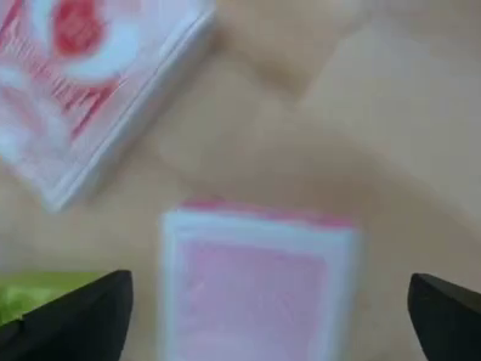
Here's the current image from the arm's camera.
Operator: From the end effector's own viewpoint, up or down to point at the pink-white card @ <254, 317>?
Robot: down
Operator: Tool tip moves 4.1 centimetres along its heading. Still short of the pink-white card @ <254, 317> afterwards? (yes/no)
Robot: no
